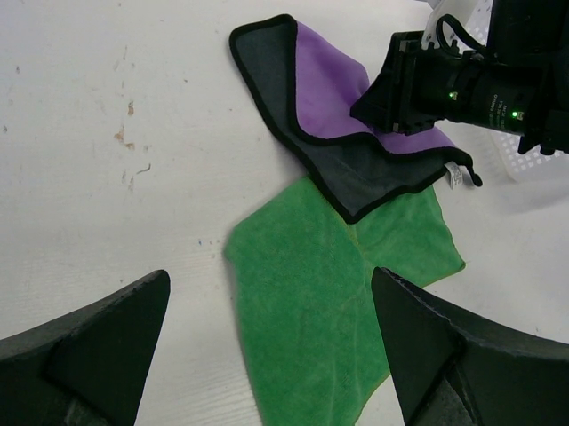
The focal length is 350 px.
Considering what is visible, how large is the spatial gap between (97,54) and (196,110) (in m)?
0.11

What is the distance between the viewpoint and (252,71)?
40.8cm

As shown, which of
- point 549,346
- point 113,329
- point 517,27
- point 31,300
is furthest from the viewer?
point 31,300

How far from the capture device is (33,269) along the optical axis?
0.29 meters

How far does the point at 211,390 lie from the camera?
31.4 cm

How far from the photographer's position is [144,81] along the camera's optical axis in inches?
14.35

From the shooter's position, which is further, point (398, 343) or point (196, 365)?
point (196, 365)

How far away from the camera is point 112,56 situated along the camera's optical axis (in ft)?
1.18

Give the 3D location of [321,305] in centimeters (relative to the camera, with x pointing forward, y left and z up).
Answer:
(36.7, -3.3, -9.5)

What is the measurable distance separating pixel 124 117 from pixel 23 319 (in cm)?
20.2

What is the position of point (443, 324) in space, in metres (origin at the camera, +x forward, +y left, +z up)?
(0.086, -0.038, -0.027)

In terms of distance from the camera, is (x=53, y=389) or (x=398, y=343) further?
(x=398, y=343)

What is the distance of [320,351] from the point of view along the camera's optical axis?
1.160 feet

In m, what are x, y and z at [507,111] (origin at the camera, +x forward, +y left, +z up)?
(0.278, -0.176, 0.085)

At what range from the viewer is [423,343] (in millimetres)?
95

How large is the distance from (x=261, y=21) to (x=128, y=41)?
0.16m

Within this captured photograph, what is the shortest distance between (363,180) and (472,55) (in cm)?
16.1

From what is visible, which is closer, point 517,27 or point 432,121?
point 517,27

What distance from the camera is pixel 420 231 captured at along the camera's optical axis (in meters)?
0.44

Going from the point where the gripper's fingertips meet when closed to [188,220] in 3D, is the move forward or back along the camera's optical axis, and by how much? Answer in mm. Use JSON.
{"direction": "forward", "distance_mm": 196}

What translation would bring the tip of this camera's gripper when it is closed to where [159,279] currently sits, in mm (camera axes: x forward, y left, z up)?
(-13, 43, 0)

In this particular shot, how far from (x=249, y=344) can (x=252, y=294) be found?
1.90 inches

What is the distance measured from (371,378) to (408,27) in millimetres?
508

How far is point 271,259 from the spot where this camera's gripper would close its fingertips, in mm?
214

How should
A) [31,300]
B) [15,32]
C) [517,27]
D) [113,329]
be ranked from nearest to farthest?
1. [113,329]
2. [517,27]
3. [31,300]
4. [15,32]

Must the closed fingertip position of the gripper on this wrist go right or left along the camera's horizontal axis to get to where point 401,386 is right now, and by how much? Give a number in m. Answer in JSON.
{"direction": "right", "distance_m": 0.045}

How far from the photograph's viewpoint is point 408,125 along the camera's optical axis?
1.192 feet
